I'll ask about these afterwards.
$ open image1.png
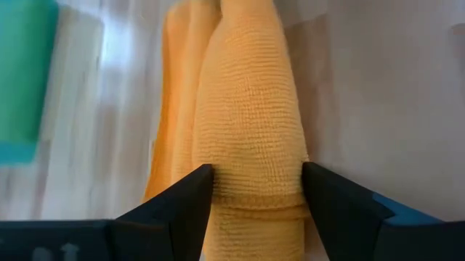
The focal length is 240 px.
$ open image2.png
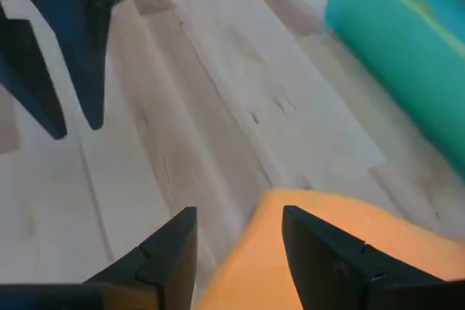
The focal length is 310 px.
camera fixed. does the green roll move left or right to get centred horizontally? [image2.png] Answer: left
